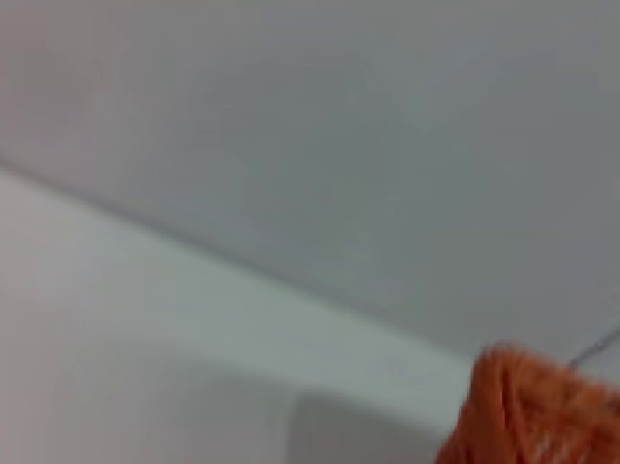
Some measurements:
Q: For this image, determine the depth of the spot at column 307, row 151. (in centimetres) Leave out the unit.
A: 33.1
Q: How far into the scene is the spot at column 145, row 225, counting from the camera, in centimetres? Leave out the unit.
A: 34.8
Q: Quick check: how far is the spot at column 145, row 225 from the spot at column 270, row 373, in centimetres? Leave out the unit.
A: 8.4
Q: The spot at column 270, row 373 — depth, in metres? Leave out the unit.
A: 0.345
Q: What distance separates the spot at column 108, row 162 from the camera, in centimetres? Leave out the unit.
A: 32.6
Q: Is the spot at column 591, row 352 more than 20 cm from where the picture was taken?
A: Yes
